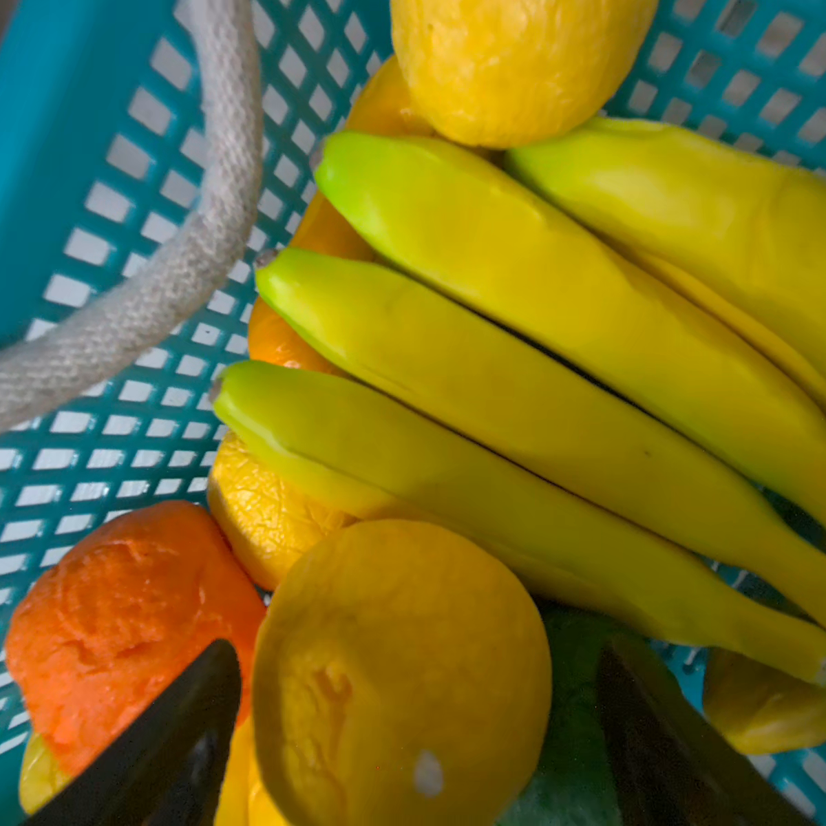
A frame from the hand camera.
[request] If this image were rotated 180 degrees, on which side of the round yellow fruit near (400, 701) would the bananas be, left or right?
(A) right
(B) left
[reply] (B) left
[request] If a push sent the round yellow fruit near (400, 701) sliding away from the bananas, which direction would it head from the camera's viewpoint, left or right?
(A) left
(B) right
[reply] (A) left
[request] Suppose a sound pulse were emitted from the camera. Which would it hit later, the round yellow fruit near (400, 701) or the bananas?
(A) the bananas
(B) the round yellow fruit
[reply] (A) the bananas
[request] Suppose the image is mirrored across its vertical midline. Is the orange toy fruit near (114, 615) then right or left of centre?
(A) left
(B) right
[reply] (B) right
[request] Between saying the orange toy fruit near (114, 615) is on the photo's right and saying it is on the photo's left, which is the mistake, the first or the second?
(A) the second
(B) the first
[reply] (B) the first
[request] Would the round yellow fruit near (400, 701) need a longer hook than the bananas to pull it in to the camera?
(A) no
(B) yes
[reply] (A) no
